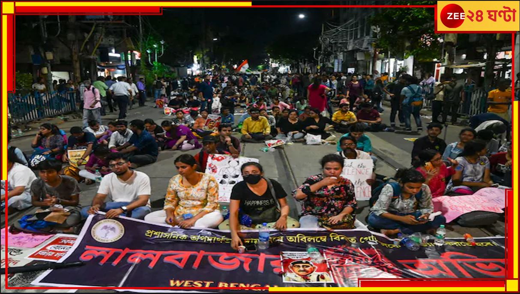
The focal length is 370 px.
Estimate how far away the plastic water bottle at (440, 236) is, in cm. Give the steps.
Endpoints: (442, 224), (438, 246)
True span ~ 25.2 cm
Apparent span = sqrt((442 - 438)**2 + (246 - 224)**2) = 22 px
Depth = focal length * true span / apparent span = 370 * 25.2 / 22 = 423.8 cm
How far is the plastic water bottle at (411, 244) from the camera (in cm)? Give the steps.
Endpoints: (401, 238), (418, 249)
True span ~ 23.0 cm
Apparent span = sqrt((418 - 401)**2 + (249 - 238)**2) = 20 px
Depth = focal length * true span / apparent span = 370 * 23.0 / 20 = 425.5 cm
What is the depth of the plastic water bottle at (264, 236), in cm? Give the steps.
Endpoints: (264, 222), (263, 249)
True span ~ 29.4 cm
Apparent span = sqrt((264 - 263)**2 + (249 - 222)**2) = 27 px
Depth = focal length * true span / apparent span = 370 * 29.4 / 27 = 402.9 cm
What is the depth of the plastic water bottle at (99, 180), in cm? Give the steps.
Endpoints: (98, 170), (97, 187)
True span ~ 31.2 cm
Apparent span = sqrt((98 - 97)**2 + (187 - 170)**2) = 17 px
Depth = focal length * true span / apparent span = 370 * 31.2 / 17 = 679.1 cm
